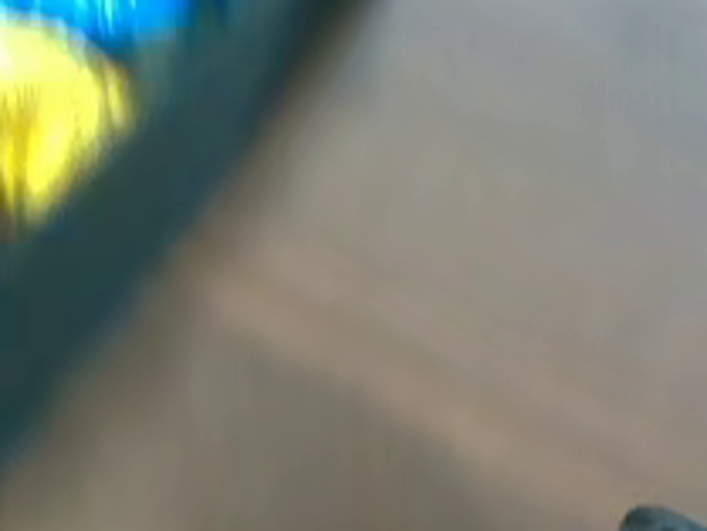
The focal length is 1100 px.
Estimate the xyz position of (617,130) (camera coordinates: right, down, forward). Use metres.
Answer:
(0.089, -0.049, 0.422)

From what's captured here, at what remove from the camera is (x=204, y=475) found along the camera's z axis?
25.9cm

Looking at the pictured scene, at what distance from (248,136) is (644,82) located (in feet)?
0.582

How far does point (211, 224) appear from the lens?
31.7 centimetres

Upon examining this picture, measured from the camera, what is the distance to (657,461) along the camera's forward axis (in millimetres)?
315

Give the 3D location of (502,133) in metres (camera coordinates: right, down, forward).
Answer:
(0.048, -0.045, 0.397)

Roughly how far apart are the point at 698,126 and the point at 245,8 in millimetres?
231

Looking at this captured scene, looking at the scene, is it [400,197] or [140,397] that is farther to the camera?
[400,197]

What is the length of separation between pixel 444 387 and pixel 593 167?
12.7 cm

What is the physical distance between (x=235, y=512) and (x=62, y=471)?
0.132 feet

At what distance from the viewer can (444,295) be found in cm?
33.1

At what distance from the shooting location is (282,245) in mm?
322

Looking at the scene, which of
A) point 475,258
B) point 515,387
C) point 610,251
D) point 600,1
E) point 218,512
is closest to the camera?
point 218,512

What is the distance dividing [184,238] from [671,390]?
140 mm

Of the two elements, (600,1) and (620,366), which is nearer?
(620,366)

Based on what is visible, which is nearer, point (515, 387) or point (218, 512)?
point (218, 512)

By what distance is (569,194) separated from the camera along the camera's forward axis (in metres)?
0.384

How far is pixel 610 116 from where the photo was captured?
426mm

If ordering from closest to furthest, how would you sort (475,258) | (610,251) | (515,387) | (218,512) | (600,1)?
(218,512) → (515,387) → (475,258) → (610,251) → (600,1)

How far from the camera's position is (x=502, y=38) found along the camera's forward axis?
0.441m

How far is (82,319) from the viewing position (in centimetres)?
25.2

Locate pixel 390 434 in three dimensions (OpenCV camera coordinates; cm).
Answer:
(0.8, 4.2, 28.8)
